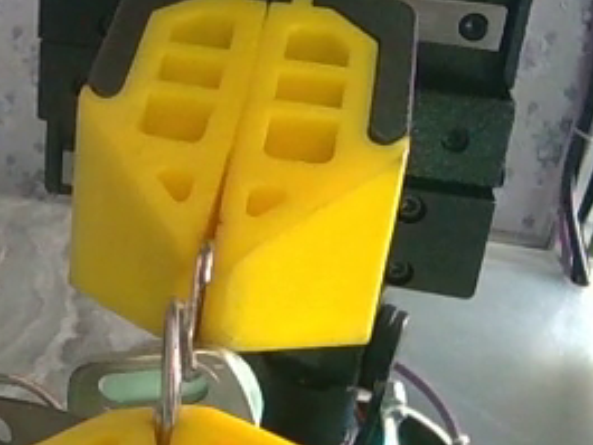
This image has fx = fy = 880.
Operator: What's the camera's distance to the key at (224, 381)?
Robot: Around 0.114 meters.
Operator: How distant is the spot at (397, 419) from the key at (224, 381)?
Robot: That's roughly 0.508 meters.
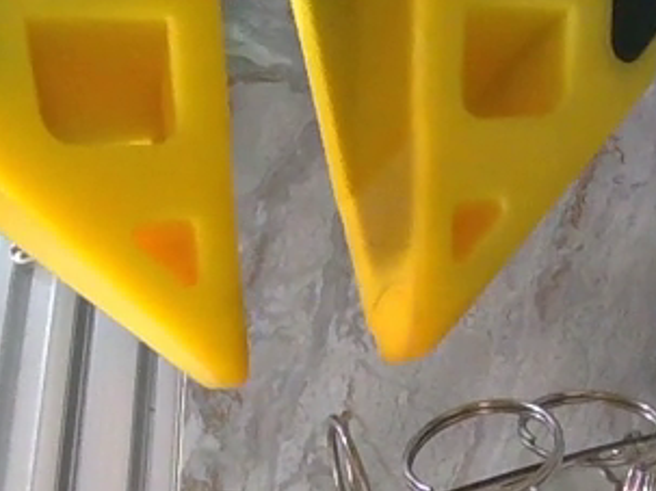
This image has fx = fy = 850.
Operator: What's the camera's distance to the spot at (53, 247)?
Robot: Around 0.075 meters.
Operator: How distant is the spot at (24, 245) from the spot at (652, 197)?
Robot: That's roughly 0.401 meters.
